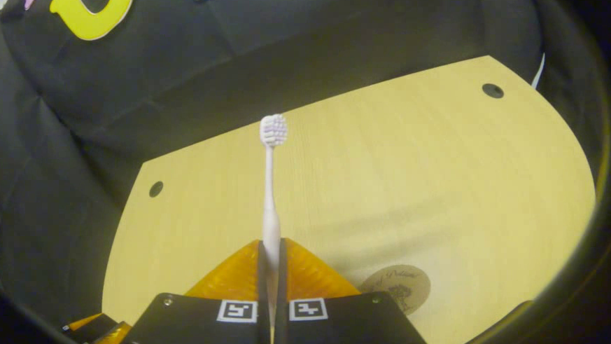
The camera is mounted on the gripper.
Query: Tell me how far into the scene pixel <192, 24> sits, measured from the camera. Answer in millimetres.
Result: Looks like 318 millimetres.
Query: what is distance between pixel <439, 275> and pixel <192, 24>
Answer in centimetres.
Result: Around 63.5 centimetres, point to point.
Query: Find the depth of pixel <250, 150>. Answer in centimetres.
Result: Depth: 49.6 centimetres.
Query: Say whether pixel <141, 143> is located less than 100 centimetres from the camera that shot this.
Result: Yes
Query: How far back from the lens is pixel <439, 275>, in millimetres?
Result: That's 224 millimetres.
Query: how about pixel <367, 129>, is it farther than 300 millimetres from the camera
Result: Yes
